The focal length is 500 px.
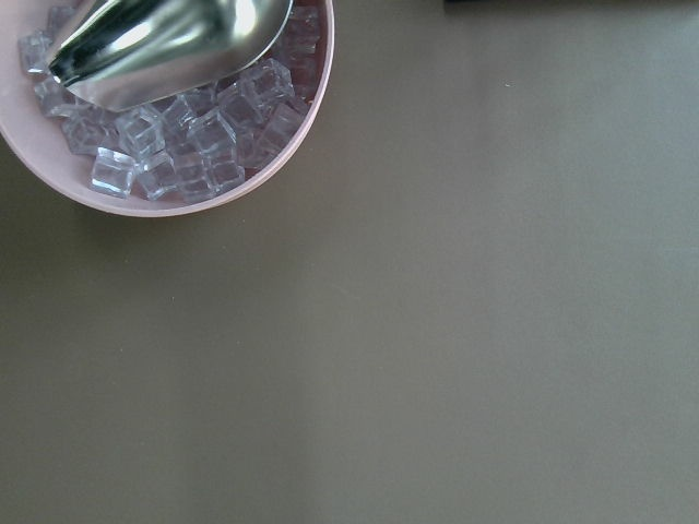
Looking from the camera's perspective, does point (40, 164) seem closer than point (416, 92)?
Yes

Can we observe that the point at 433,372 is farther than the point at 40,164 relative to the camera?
Yes

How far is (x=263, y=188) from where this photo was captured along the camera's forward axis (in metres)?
0.369

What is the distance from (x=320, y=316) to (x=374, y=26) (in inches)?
8.45

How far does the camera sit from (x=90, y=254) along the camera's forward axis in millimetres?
372

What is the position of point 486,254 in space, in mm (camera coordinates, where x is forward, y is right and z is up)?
(362, 97, 4)

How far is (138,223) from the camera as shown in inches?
14.61

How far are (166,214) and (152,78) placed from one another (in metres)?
0.084

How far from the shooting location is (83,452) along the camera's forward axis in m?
0.368

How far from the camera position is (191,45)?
0.916 feet

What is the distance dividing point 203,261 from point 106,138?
104 millimetres

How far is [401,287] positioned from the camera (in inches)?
14.30

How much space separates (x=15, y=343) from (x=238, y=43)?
276 millimetres

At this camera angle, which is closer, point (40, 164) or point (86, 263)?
point (40, 164)

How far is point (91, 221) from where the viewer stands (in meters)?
0.372

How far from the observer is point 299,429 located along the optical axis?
363 mm

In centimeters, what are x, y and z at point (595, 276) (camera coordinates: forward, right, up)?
(35.9, 17.4, -1.2)

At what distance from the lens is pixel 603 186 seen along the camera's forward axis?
0.360 metres

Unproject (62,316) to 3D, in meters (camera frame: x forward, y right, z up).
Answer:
(0.371, -0.212, -0.041)

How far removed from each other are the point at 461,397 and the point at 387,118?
20.8cm

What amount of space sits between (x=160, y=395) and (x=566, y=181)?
13.04 inches
